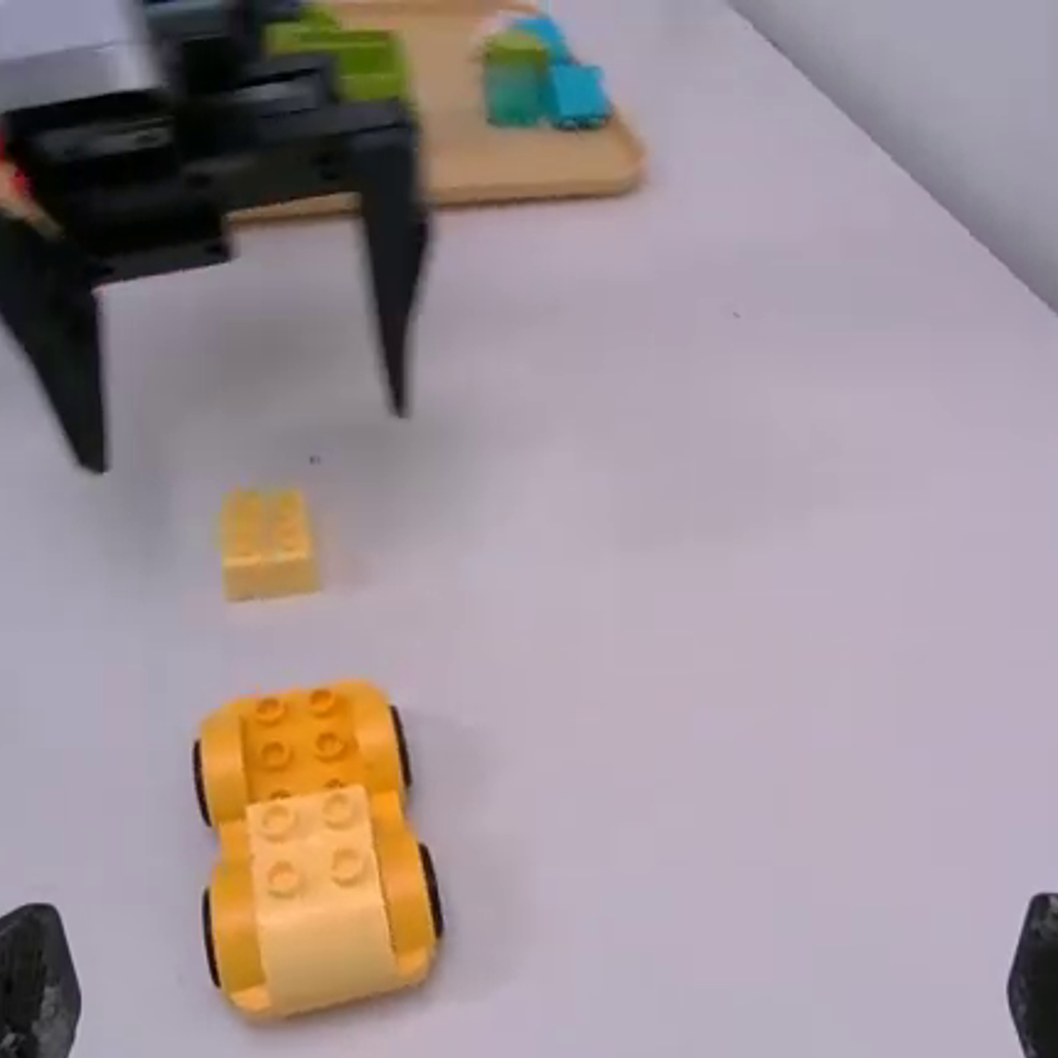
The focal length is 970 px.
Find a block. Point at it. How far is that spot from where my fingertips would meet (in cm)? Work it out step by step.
Where the fingertips would meet: pixel (546, 955), depth ≈ 9.5 cm
Block: pixel (266, 530), depth ≈ 34.5 cm
Ahead = object depth - fingertip depth = 34.5 - 9.5 = 25.0 cm
Right of the fingertips ≈ -9.8 cm
Down from the fingertips ≈ -6.0 cm
Total distance = √(ahead² + right² + down²) = √(25.0² + (-9.8)² + (-6.0)²) = 27.5 cm
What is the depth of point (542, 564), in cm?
37.0
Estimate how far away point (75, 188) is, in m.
0.29
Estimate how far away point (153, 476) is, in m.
0.38
